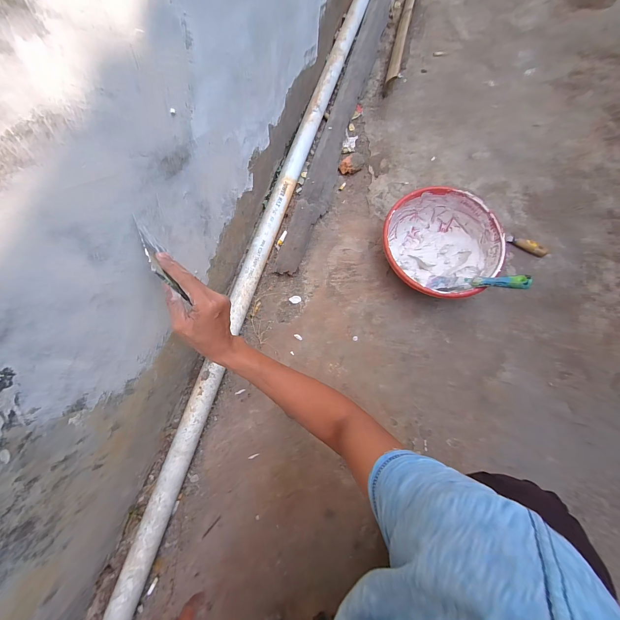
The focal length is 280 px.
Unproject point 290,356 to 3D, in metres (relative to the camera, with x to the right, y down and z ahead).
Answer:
(-0.044, 0.106, 0.639)

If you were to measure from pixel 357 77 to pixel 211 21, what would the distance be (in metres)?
0.608

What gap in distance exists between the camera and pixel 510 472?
1.931 feet

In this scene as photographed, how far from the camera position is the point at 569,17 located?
3.001 feet

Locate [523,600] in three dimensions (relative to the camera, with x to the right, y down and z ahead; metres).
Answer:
(0.116, 0.157, 0.151)

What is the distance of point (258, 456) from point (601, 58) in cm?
151.9

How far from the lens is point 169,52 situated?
314 mm

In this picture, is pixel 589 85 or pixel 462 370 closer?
pixel 462 370

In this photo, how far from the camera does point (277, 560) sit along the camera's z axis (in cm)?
55.4

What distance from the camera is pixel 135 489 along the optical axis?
537 millimetres

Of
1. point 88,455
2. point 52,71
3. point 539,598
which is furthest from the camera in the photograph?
point 88,455

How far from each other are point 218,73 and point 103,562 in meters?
0.842

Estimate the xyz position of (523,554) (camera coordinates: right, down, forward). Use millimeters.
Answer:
(127, 145, 166)

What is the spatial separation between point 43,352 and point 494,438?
30.16 inches

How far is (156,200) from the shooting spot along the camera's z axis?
35.8 cm

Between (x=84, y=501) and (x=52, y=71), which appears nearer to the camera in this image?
(x=52, y=71)

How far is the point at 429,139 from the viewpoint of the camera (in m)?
0.798

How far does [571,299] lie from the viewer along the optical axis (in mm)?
672

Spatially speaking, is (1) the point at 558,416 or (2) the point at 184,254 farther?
(1) the point at 558,416

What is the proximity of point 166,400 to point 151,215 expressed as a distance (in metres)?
0.351

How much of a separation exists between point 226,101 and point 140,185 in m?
0.221

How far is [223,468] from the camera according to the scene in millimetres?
585

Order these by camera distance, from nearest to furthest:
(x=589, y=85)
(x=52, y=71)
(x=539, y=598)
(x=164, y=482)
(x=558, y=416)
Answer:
(x=539, y=598)
(x=52, y=71)
(x=164, y=482)
(x=558, y=416)
(x=589, y=85)
